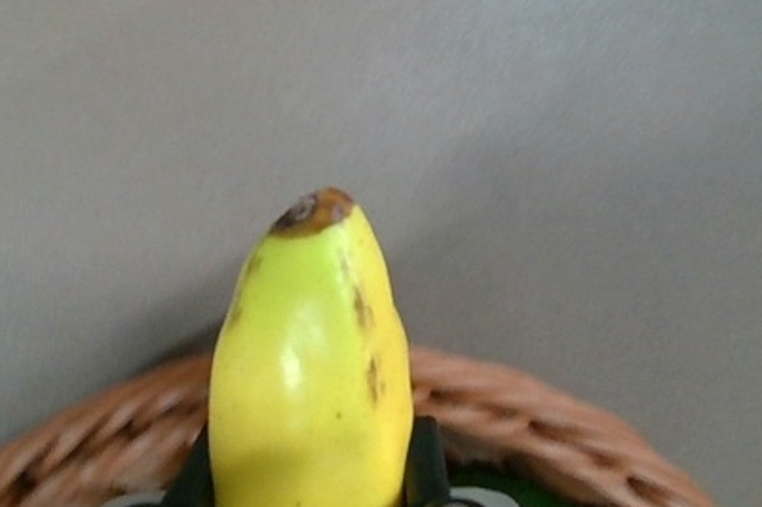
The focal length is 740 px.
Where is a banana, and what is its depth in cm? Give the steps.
Pixel: (310, 403)
Opposite edges: (209, 413), (411, 413)
Size in the image = 411 − 209 = 202 px
Physical size ≈ 3.6 cm
Distance from the camera = focal length × physical size ÷ size in the image = 740 × 3.6 ÷ 202 = 13.2 cm
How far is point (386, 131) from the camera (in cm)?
23.4
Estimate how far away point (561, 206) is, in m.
0.239
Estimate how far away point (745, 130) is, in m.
0.244
